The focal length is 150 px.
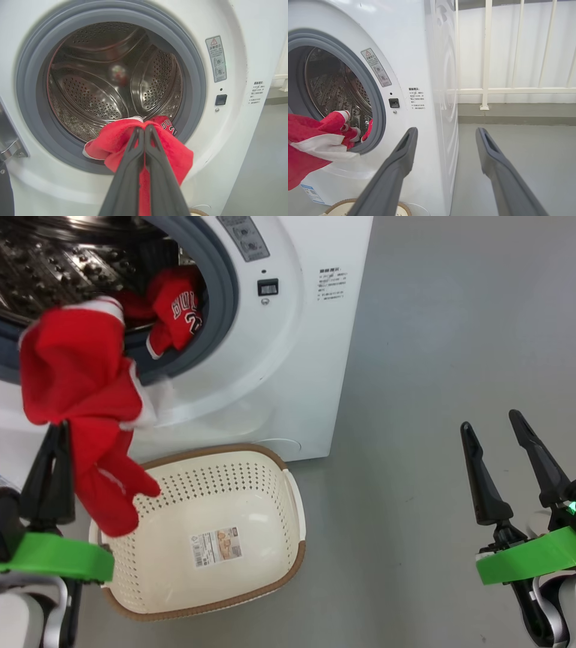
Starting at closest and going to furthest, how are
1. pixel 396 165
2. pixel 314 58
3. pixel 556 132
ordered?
pixel 396 165 → pixel 314 58 → pixel 556 132

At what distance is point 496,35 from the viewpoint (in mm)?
1106

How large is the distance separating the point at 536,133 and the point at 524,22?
0.786m

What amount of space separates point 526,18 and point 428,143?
118.9 centimetres

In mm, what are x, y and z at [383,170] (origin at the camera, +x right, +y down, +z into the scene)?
(-24, 30, 71)

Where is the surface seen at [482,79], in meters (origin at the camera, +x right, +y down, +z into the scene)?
(0.415, -0.240, 1.225)

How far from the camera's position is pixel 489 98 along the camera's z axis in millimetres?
1316

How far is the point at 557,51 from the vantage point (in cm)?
102.0

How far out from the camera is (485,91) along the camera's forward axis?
3.986 ft

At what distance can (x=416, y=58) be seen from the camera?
276mm

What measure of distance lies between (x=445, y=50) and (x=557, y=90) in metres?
1.124

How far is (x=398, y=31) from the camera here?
0.877 feet

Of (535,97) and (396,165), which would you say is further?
(535,97)

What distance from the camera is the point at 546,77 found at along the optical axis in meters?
1.098

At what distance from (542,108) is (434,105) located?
1.211 m

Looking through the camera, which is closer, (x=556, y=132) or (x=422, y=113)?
(x=422, y=113)

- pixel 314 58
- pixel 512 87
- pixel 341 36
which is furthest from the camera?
pixel 512 87

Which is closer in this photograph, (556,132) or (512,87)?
(556,132)

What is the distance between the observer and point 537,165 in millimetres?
697

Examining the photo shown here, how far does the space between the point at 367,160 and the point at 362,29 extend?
0.348m

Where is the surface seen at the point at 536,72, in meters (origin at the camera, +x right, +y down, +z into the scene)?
(0.817, -0.283, 1.111)

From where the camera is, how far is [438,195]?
0.407m

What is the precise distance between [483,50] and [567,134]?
2.772ft
